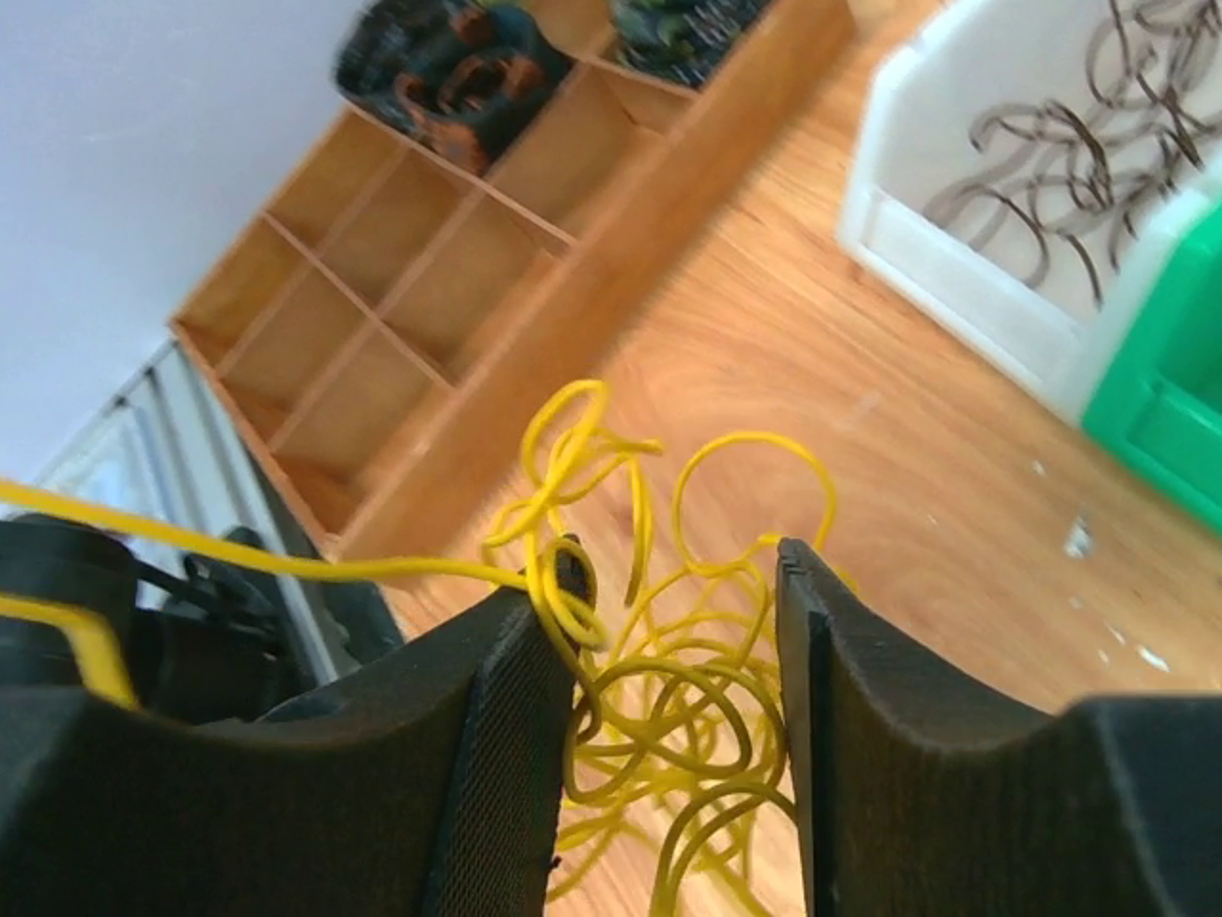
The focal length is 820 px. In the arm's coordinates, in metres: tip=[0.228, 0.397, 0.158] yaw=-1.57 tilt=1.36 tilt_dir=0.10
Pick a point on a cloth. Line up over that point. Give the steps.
Cloth: at (674, 52)
Spot straight below the gripper: (886, 704)
Gap right in the image ~ -0.055 m
Gap up in the image ~ 0.275 m
Image right, in the arm's axes = (cos(yaw), sin(yaw)) = (cos(-1.57), sin(-1.57)) = (0.001, -1.000)
Image up, in the arm's axes = (-sin(yaw), cos(yaw)) = (1.000, 0.001)
Move = gap right * image right + gap up * image up = -0.055 * (0.001, -1.000) + 0.275 * (1.000, 0.001) = (0.275, 0.055) m
Goal = tip + move = (0.228, 0.397) + (0.275, 0.055) = (0.503, 0.452) m
Length of the move = sqrt(0.275**2 + 0.055**2) = 0.280 m
Lined up to begin with (within 0.02 m)? 0.280 >= 0.02, so no
